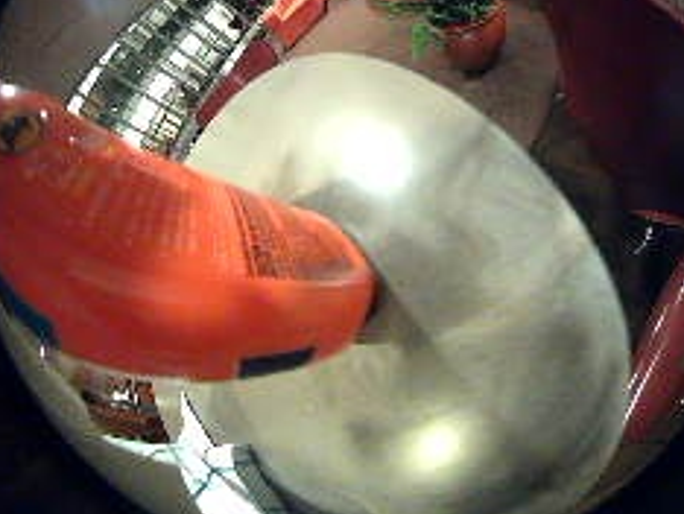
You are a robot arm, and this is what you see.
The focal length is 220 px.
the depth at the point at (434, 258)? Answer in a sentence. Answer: I'd say 3.4 inches.
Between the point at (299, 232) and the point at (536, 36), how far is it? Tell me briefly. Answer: Around 61.3 inches, point to point.
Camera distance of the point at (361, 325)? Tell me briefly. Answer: Maybe 3.7 inches.
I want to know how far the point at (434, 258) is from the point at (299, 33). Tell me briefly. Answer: About 178.6 inches.
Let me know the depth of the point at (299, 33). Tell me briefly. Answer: Depth: 98.3 inches.
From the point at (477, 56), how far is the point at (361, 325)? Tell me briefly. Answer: 45.6 inches
